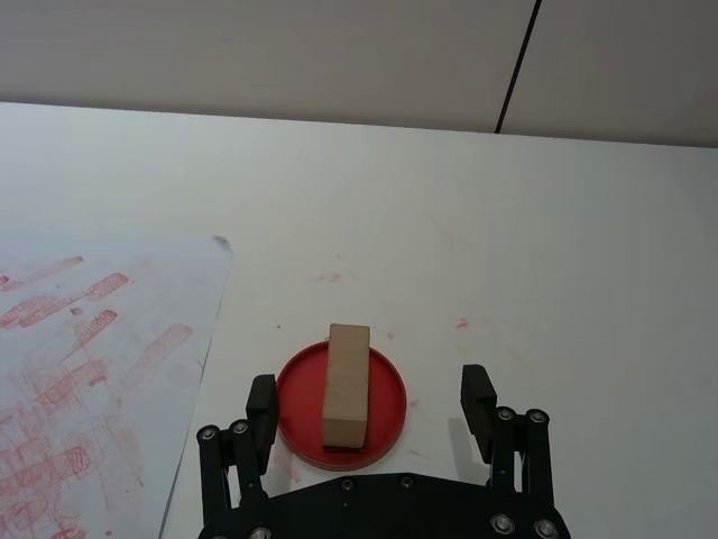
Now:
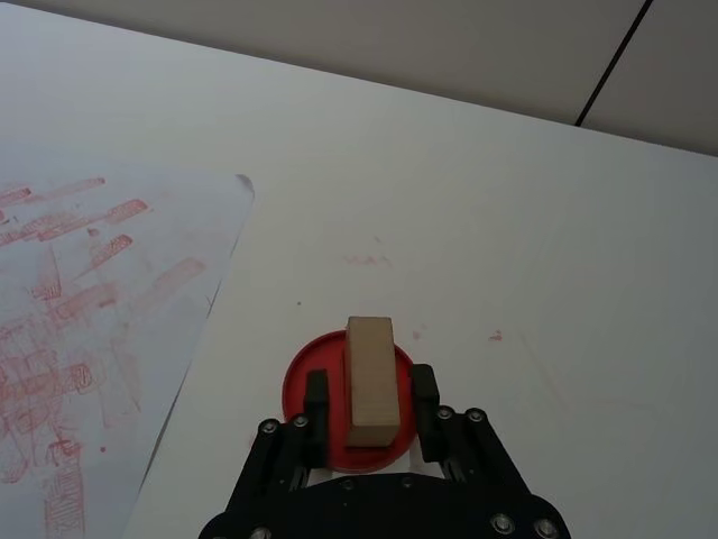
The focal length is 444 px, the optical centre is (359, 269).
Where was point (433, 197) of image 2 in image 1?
[380, 216]
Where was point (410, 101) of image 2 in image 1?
[343, 136]
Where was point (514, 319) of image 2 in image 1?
[471, 311]
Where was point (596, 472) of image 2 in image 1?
[565, 428]
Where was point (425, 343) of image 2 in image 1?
[397, 345]
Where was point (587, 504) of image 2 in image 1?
[563, 457]
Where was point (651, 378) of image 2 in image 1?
[595, 340]
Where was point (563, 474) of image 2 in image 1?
hidden
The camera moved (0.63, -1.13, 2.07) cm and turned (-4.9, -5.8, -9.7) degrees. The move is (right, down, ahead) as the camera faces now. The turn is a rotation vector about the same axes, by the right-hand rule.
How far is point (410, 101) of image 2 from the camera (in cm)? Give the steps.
Match in image 1: (343, 136)
Lens distortion: small
With the camera's turn undone = (343, 136) rotated by (4.9, 5.8, 9.7) degrees = (415, 96)
Parallax in x = 415 − 410 = 5 px, too small to triangulate
Estimated depth ≈ 33.9 cm
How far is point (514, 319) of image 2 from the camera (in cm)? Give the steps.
Match in image 1: (471, 311)
Lens distortion: small
With the camera's turn undone = (471, 311) rotated by (4.9, 5.8, 9.7) degrees = (513, 296)
Parallax in y = 296 − 319 = -23 px
Pixels from centre = 296 − 269 = 27 px
Depth = (focal length × move down − pixels from centre × move ahead) ÷ parallax = (444 × (-1.13) − 27 × 2.07) ÷ (-23) = (-501.72 − 55.89) ÷ (-23) = -557.61 ÷ (-23) = 24.2 cm
